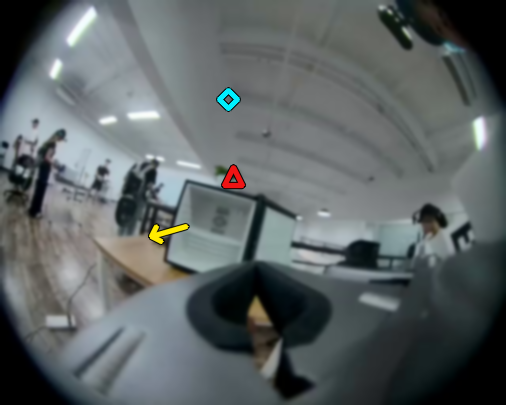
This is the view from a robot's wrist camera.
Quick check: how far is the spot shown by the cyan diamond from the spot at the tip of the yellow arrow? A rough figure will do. 256 centimeters
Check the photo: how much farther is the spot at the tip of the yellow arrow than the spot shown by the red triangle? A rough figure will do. 11 centimeters
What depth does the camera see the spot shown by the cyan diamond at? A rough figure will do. 189 centimeters
